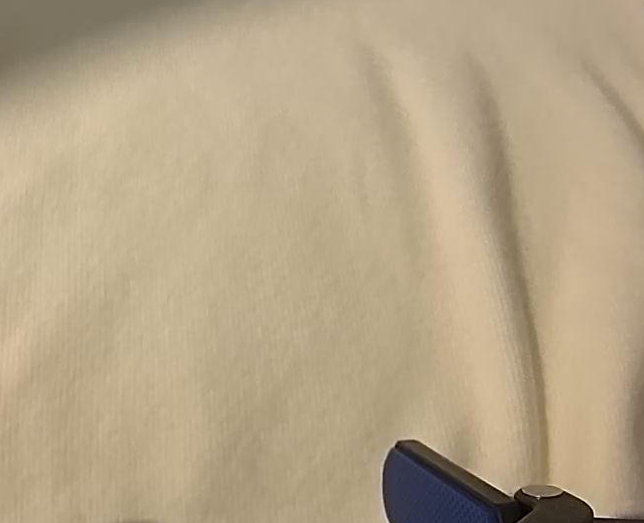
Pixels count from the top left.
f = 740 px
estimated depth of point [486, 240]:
10 in
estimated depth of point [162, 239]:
9 in
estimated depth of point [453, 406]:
9 in
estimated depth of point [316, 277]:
9 in
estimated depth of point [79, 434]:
8 in
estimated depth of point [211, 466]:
8 in
